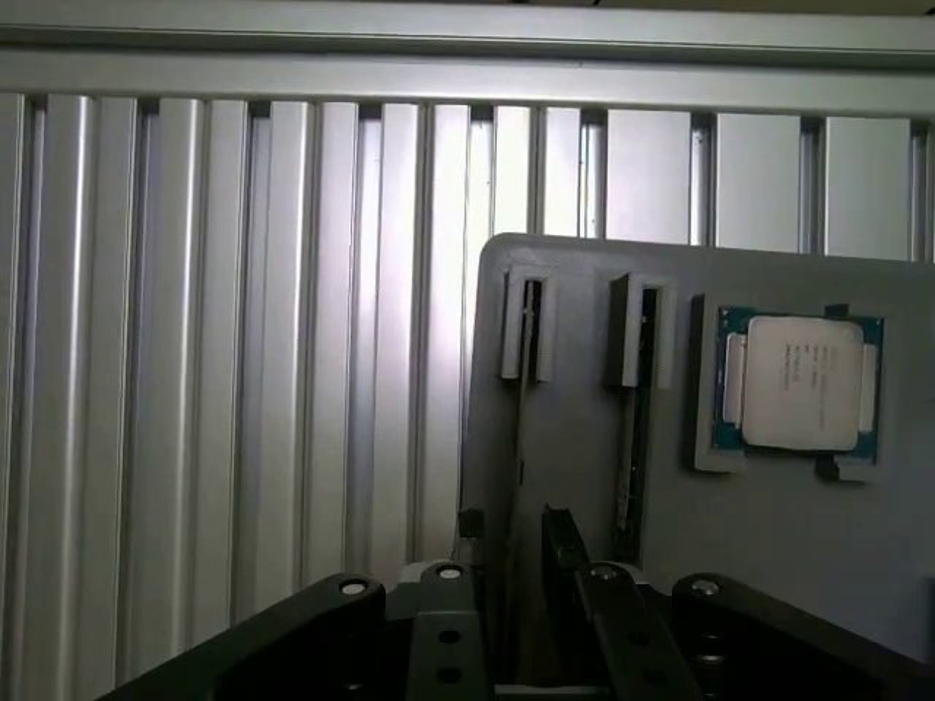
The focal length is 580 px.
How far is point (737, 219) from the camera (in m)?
0.20
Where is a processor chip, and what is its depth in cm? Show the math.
Location: (804, 376)
Edges: (799, 450), (806, 317)
Size in pixels = √((806 - 799)² + (450 - 317)²) = 133 px
Real size ≈ 4.2 cm
Depth = focal length · real size / size in pixels = 580 · 4.2 / 133 = 18.3 cm
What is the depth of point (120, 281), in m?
0.20
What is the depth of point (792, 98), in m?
0.20
